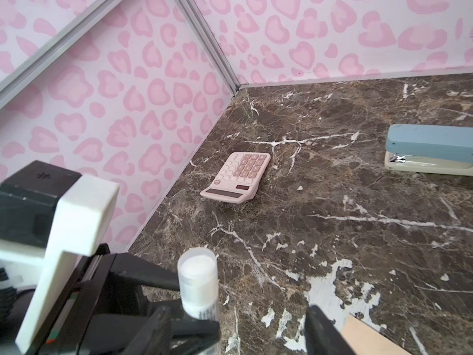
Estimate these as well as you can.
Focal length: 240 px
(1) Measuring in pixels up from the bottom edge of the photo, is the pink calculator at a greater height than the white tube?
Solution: Yes
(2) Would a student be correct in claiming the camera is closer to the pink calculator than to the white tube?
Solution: No
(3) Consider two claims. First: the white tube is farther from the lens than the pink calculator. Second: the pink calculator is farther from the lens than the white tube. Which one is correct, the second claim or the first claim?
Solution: The second claim
